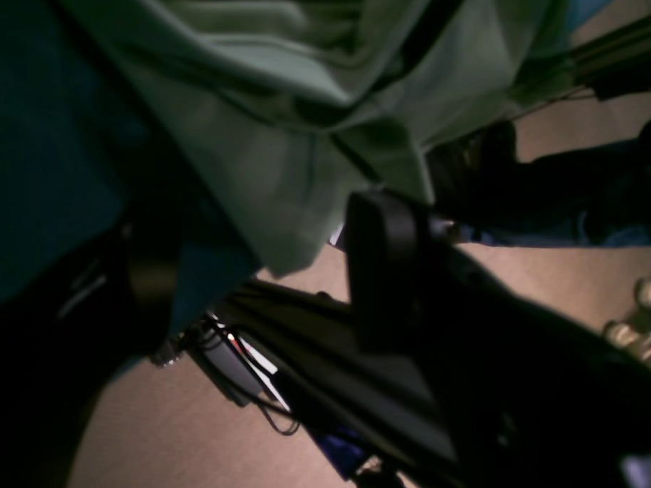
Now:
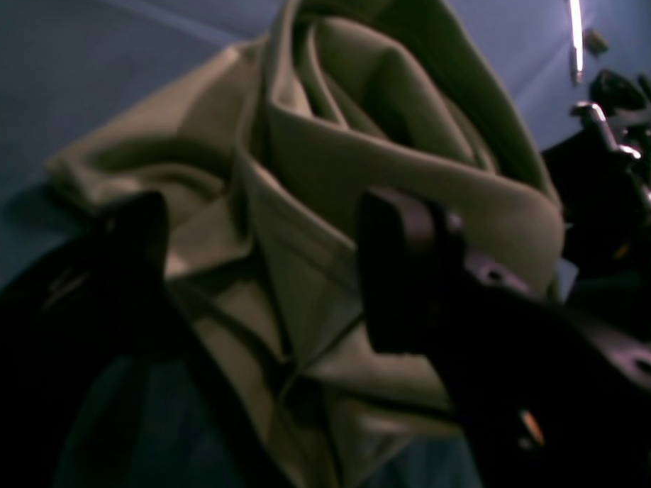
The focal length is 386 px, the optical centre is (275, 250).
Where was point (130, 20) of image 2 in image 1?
out of view
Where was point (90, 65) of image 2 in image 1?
out of view
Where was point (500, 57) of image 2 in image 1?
out of view
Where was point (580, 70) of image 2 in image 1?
out of view
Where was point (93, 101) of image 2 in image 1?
out of view
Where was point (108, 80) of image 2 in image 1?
out of view
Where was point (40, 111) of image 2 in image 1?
out of view
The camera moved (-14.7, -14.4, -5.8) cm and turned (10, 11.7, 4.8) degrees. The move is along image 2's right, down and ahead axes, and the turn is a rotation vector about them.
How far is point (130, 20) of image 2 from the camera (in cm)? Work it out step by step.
Same point in image 1: out of view, so can't triangulate
Estimated depth ≈ 17.8 cm
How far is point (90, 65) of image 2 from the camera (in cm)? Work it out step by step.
Same point in image 1: out of view, so can't triangulate
Estimated depth ≈ 16.6 cm
